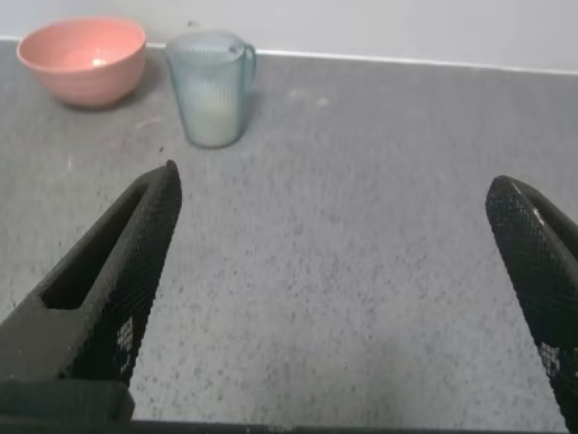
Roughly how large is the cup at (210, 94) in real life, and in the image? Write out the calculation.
Real size ≈ 12.9 cm
Opposite edges: (210, 32), (210, 147)
Apparent size = 147 - 32 = 115 px
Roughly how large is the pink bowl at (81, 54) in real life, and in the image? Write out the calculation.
Real size ≈ 13.8 cm
Opposite edges: (22, 62), (144, 62)
Apparent size = 144 - 22 = 122 px
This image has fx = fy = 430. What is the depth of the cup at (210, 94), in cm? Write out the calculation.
Depth = focal length × real size / apparent size = 430 × 12.9 / 115 = 48.2 cm
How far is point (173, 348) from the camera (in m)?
0.327
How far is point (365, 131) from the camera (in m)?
0.541
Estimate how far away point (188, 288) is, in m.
0.366
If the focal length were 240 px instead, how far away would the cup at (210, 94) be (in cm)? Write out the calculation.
Depth = focal length × real size / apparent size = 240 × 12.9 / 115 = 26.9 cm
